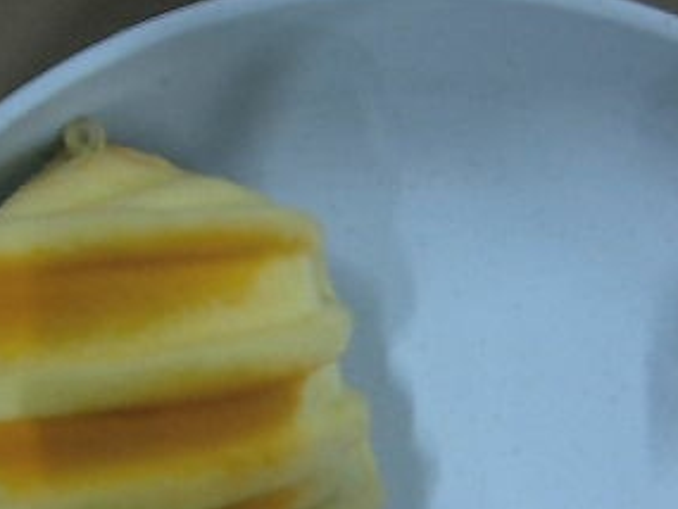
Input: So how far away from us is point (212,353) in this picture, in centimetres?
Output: 14.5 cm.
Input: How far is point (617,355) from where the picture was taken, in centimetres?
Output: 18.7 cm.
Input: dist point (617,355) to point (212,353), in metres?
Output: 0.075 m.
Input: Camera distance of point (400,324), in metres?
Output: 0.185 m.
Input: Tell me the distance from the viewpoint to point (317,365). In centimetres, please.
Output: 15.4 cm.
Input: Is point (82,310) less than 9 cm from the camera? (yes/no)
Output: No.
